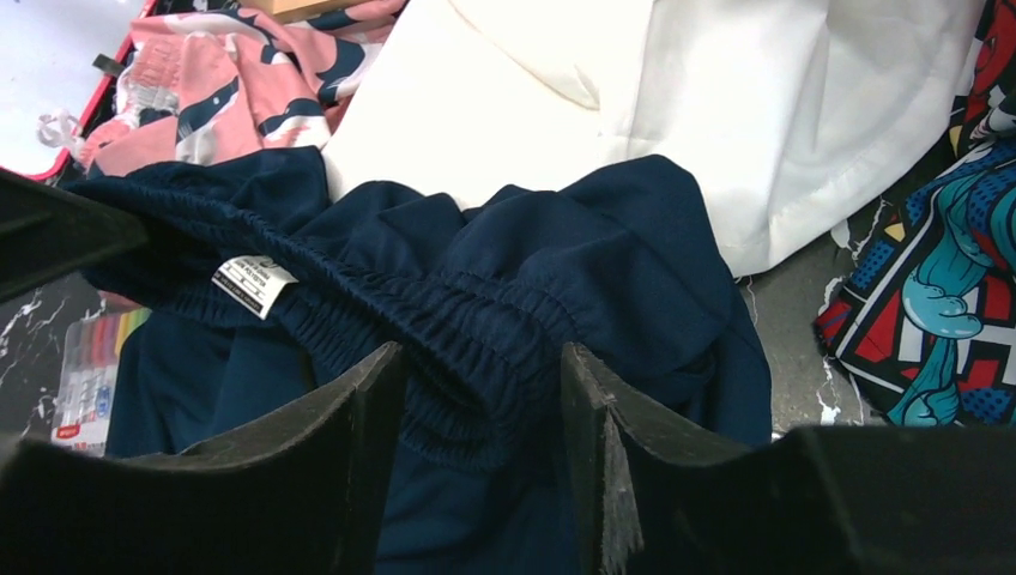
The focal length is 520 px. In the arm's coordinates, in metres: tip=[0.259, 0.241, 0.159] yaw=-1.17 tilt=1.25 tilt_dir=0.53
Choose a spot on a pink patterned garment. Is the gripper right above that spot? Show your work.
Pink patterned garment: at (237, 83)
Spot straight below the gripper: (508, 369)
Gap right in the image: about -0.213 m
Gap up in the image: about 0.225 m
Image right, in the arm's axes = (cos(yaw), sin(yaw)) = (cos(-1.17), sin(-1.17)) = (0.390, -0.921)
Image up, in the arm's axes = (-sin(yaw), cos(yaw)) = (0.921, 0.390)
Move = gap right * image right + gap up * image up = -0.213 * (0.390, -0.921) + 0.225 * (0.921, 0.390) = (0.124, 0.284) m
Target = tip + move = (0.259, 0.241) + (0.124, 0.284) = (0.383, 0.525) m
Distance to move = sqrt(0.124^2 + 0.284^2) = 0.310 m
Lined up (within 0.02 m)? 0.310 >= 0.02, so no
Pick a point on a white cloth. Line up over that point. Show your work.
White cloth: at (785, 92)
Spot straight below the gripper: (508, 369)
Gap right in the image: about 0.115 m
Gap up in the image: about 0.133 m
Image right, in the arm's axes = (cos(yaw), sin(yaw)) = (cos(-1.17), sin(-1.17)) = (0.390, -0.921)
Image up, in the arm's axes = (-sin(yaw), cos(yaw)) = (0.921, 0.390)
Move = gap right * image right + gap up * image up = 0.115 * (0.390, -0.921) + 0.133 * (0.921, 0.390) = (0.167, -0.054) m
Target = tip + move = (0.259, 0.241) + (0.167, -0.054) = (0.426, 0.187) m
Distance to move = sqrt(0.167^2 + (-0.054)^2) = 0.176 m
Lined up before moving (within 0.02 m)? 0.176 >= 0.02, so no
